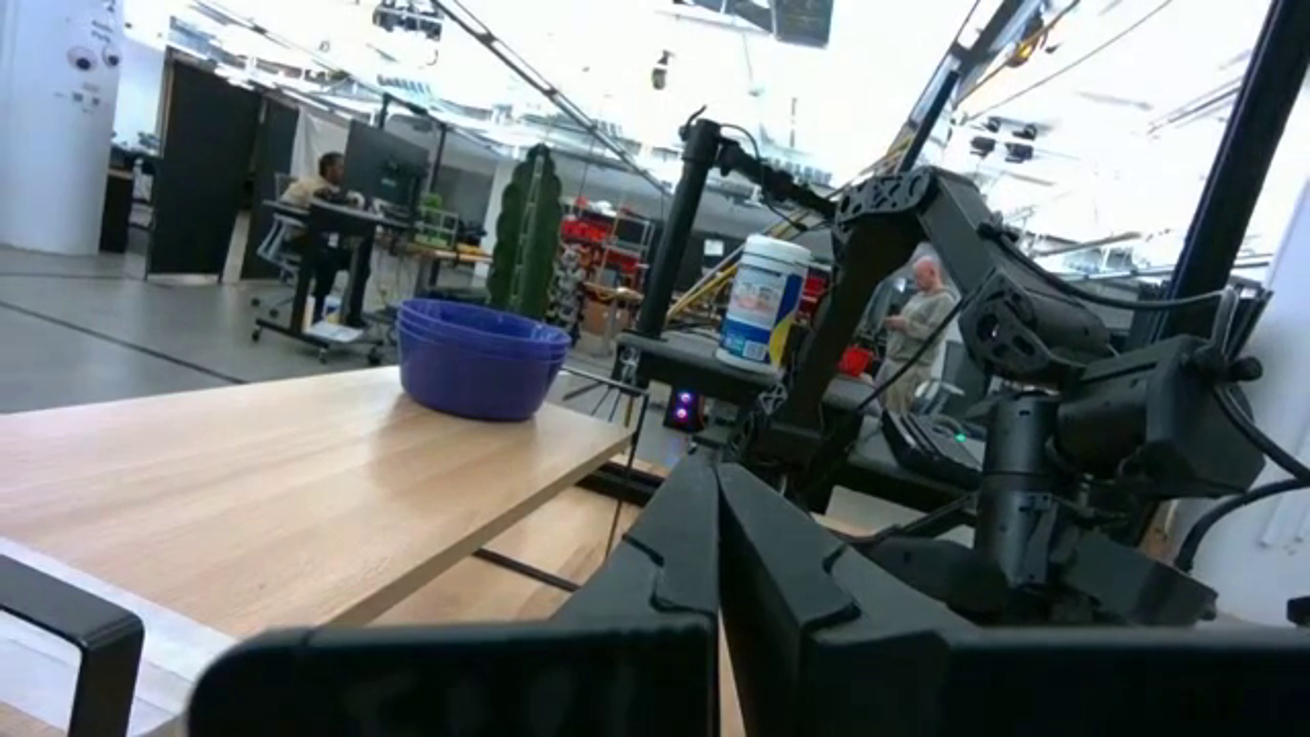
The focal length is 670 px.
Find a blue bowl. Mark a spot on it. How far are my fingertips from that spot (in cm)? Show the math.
Where the fingertips would meet: pixel (722, 491), depth ~ 11.0 cm
Blue bowl: pixel (475, 385), depth ~ 43.4 cm
Forward = object depth - fingertip depth = 43.4 - 11.0 = 32.4 cm
Right of the fingertips ~ -13.1 cm
Down from the fingertips ~ -1.2 cm
Straight-line distance = sqrt(forward**2 + right**2 + down**2) = sqrt(32.4**2 + (-13.1)**2 + (-1.2)**2) = 35.0 cm
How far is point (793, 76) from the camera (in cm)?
386.2
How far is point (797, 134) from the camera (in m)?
3.955
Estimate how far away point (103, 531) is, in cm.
22.3
